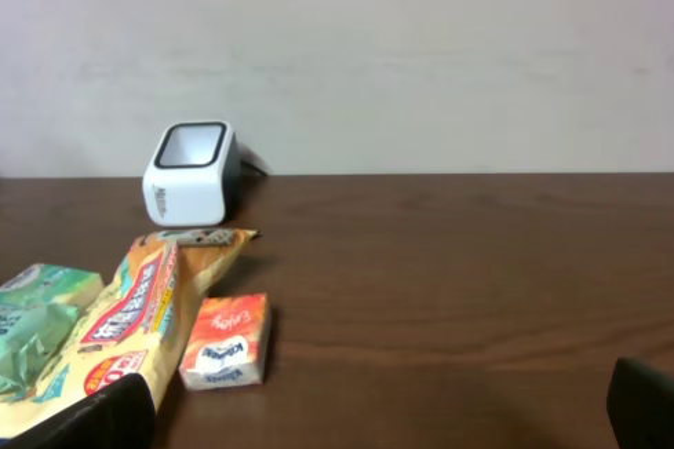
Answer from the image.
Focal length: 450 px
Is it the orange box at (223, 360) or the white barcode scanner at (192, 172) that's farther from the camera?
the white barcode scanner

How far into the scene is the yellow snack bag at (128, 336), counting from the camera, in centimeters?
29.8 centimeters

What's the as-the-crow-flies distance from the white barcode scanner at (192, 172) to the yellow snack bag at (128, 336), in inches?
9.2 inches

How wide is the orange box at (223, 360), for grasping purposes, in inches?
2.1 inches

